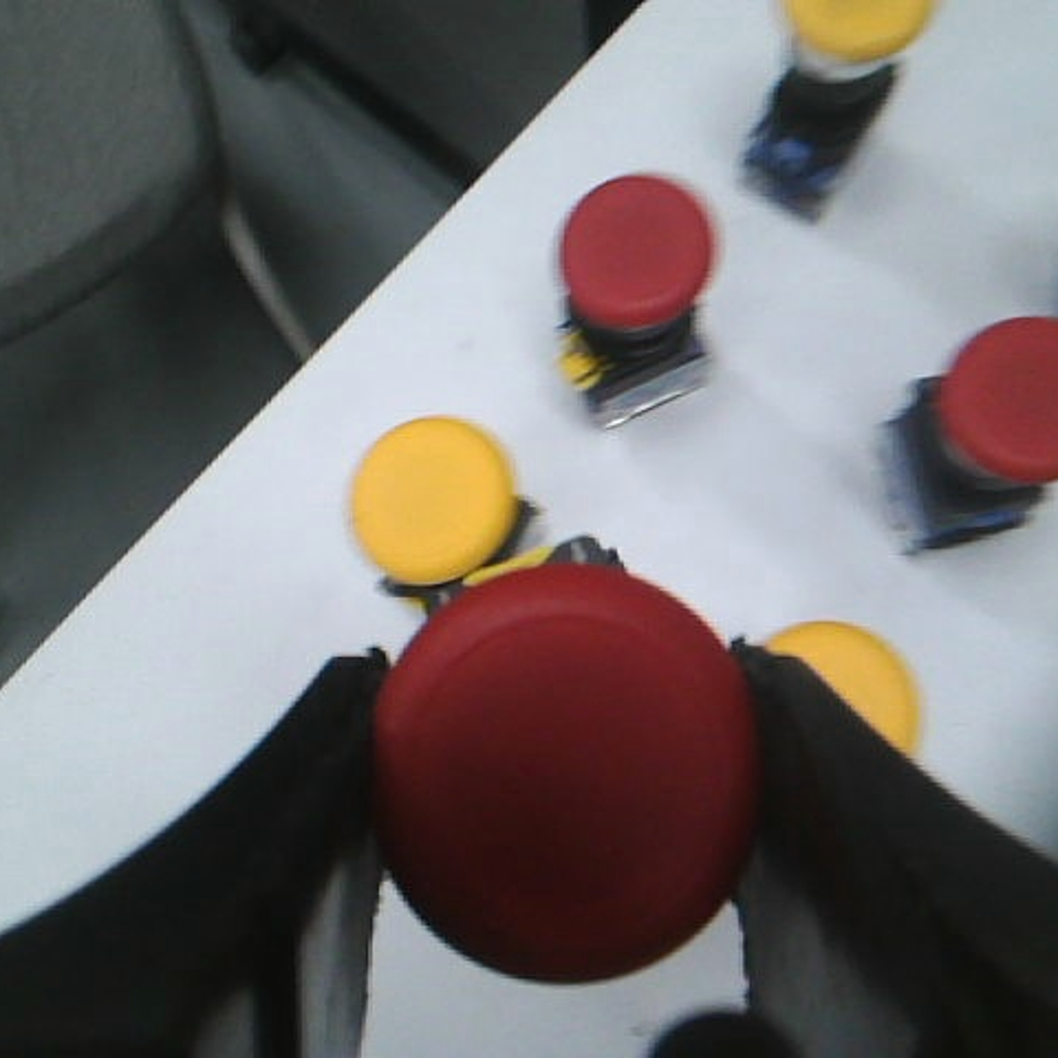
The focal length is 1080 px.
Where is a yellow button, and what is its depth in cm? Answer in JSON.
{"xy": [433, 486], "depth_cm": 23.9}
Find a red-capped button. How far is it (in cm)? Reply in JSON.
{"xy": [569, 761], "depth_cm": 10.6}
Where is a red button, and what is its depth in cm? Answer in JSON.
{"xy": [1030, 397], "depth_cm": 23.3}
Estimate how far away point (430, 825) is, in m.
0.106
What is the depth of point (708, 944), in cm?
27.9
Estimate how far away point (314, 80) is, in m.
1.237
